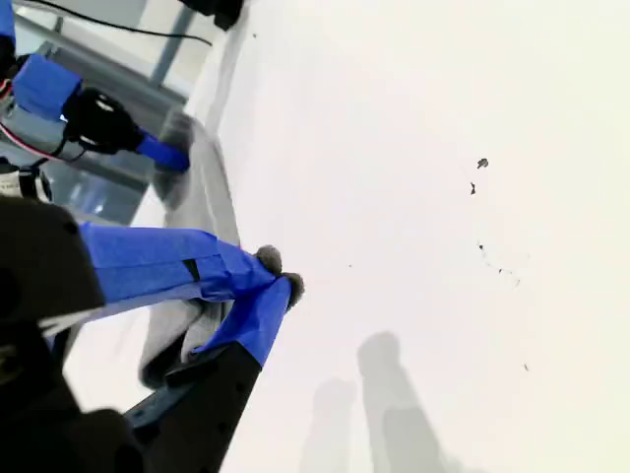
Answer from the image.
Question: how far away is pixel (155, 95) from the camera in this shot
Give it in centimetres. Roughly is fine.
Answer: 206

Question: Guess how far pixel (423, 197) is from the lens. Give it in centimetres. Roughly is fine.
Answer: 16

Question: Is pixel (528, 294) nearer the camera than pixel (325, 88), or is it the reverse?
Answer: pixel (528, 294)

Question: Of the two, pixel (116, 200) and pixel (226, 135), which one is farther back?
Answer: pixel (116, 200)

